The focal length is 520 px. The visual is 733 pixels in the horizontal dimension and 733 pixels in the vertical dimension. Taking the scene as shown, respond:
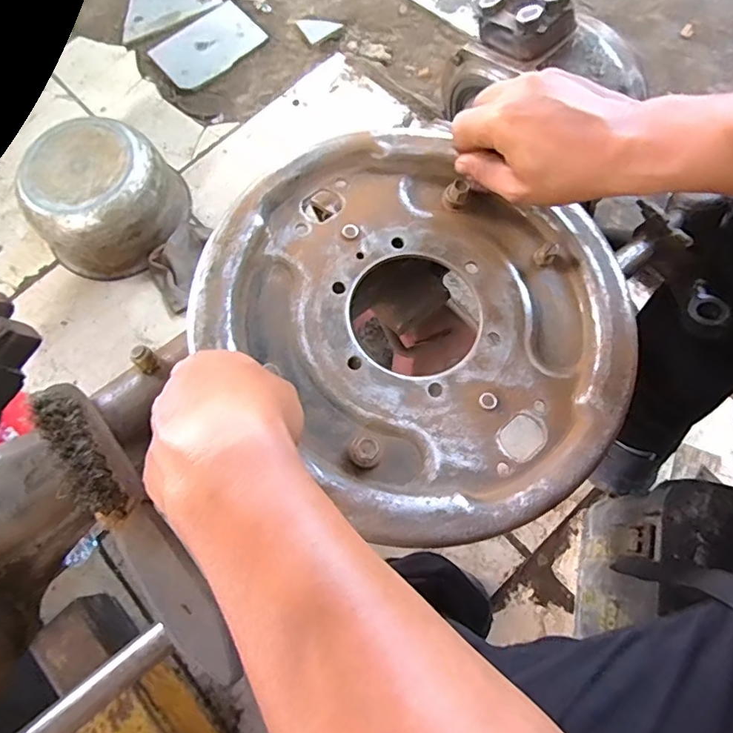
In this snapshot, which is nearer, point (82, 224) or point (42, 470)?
point (42, 470)

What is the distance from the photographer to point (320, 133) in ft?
2.82

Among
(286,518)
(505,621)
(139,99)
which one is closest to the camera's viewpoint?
(286,518)

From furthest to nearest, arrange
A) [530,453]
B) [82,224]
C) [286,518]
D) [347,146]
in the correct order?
[82,224], [347,146], [530,453], [286,518]

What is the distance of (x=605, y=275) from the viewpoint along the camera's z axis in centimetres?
37.2

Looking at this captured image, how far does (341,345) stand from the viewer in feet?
1.16

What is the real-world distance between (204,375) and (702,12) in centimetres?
110.1

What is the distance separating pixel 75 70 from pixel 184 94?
0.647 feet

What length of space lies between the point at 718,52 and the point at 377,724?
43.51 inches

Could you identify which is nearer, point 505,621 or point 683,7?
point 505,621

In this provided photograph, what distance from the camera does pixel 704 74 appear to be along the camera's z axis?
0.85 metres

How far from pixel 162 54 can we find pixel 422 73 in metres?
0.45

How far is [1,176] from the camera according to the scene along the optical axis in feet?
2.72

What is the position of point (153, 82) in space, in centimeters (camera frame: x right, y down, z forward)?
(-36.8, -48.9, 89.2)

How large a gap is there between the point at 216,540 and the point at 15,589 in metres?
0.31

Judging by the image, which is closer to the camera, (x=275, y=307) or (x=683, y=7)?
(x=275, y=307)

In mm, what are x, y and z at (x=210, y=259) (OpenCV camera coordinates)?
(-106, -73, 352)

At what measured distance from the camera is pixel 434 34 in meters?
0.91

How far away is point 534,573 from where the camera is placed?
641 mm

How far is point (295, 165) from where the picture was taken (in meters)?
0.38

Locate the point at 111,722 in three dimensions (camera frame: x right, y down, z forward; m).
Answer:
(-0.229, 0.320, 0.463)

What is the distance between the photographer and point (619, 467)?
2.018ft

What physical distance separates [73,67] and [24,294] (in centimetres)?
42.7
